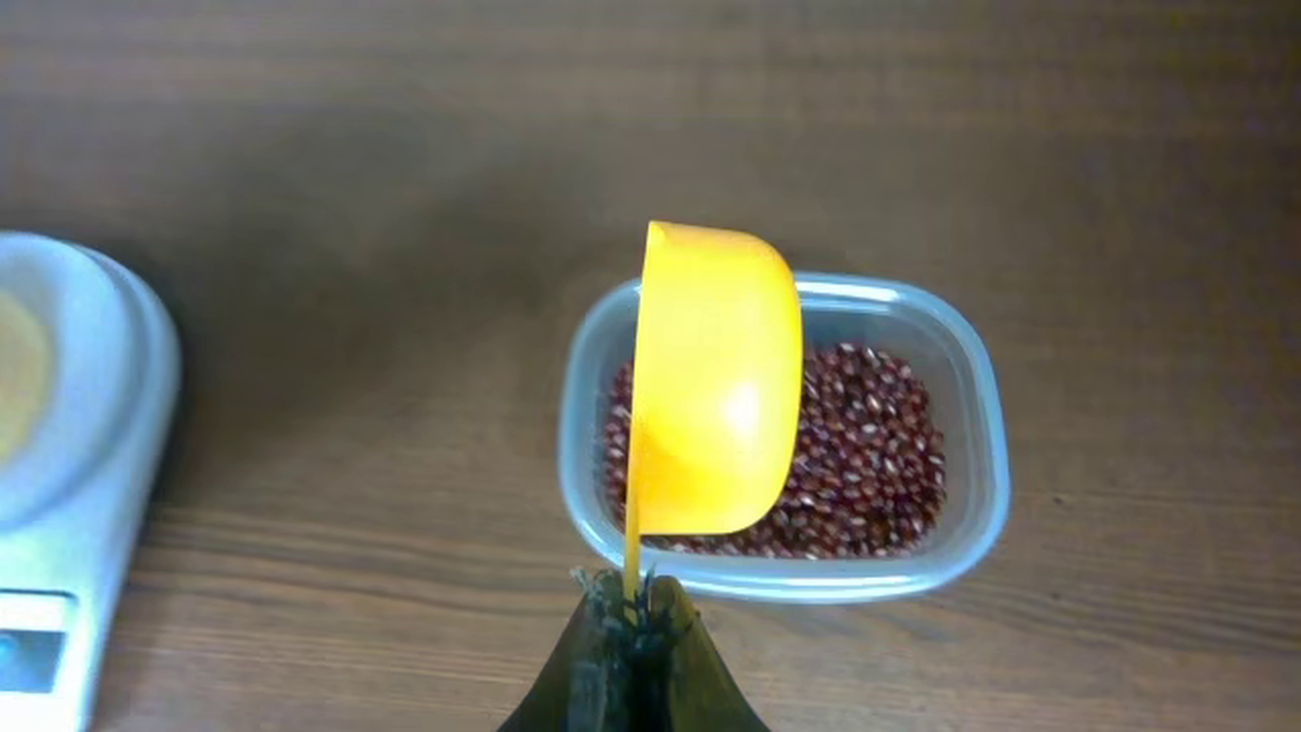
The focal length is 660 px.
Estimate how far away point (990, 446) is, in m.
0.235
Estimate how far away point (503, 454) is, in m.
0.313
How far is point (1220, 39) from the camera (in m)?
0.403
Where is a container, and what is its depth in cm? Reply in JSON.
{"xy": [879, 314], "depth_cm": 26.3}
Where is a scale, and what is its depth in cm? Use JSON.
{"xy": [78, 468], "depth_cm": 28.0}
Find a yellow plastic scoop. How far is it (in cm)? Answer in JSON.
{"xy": [720, 338], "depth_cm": 10.7}
